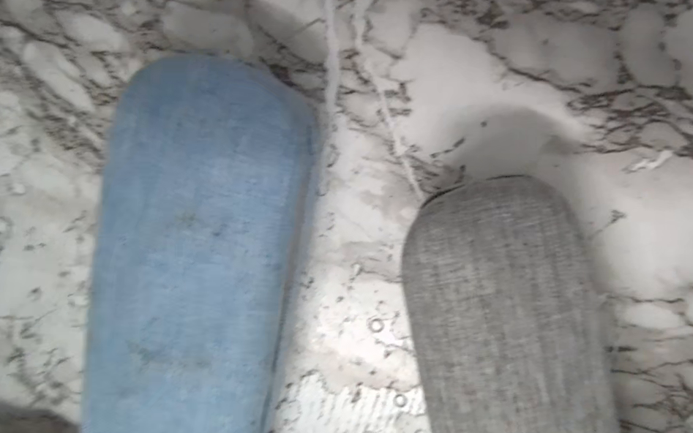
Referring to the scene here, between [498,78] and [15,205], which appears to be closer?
[498,78]

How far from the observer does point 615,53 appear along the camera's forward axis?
14.6cm

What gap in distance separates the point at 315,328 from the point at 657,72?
14.9 cm

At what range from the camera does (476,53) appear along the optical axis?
0.159 metres

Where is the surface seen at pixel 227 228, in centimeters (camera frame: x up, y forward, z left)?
(-0.3, 15.9, 3.3)

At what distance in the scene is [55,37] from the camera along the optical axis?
0.659 ft

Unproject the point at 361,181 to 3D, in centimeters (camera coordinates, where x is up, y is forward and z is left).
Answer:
(1.2, 17.9, -0.7)

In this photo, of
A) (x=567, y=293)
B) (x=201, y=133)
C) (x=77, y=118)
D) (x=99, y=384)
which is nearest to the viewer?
(x=567, y=293)

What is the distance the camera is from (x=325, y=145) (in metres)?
0.180

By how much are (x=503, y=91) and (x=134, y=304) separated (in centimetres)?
13.4

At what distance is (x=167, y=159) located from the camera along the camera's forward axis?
160mm

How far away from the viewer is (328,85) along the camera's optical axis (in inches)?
6.92

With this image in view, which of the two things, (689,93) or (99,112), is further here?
(99,112)

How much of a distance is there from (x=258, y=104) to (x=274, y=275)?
4.9 cm

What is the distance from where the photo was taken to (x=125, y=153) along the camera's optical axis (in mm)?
163

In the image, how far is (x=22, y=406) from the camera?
0.790 ft

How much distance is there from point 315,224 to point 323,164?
21 mm
